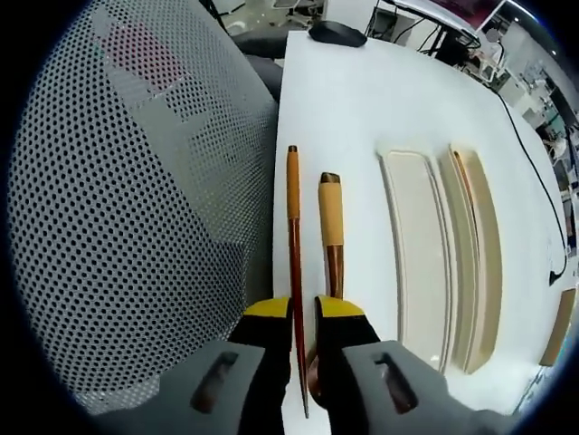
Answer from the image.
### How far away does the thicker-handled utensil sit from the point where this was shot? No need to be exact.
Estimated at 13 cm.

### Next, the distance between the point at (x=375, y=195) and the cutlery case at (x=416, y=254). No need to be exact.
Estimated: 6 cm.

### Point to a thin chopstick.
(x=292, y=236)

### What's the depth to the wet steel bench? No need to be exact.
I don't see the wet steel bench anywhere in the frame.

